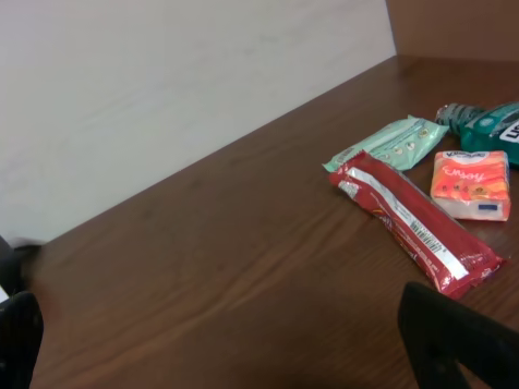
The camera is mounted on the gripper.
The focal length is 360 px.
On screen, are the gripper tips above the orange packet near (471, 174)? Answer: No
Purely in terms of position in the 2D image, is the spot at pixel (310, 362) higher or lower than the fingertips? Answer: Lower
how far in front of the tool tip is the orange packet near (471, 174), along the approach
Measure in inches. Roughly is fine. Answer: ~8 in
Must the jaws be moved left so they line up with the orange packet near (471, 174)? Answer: No
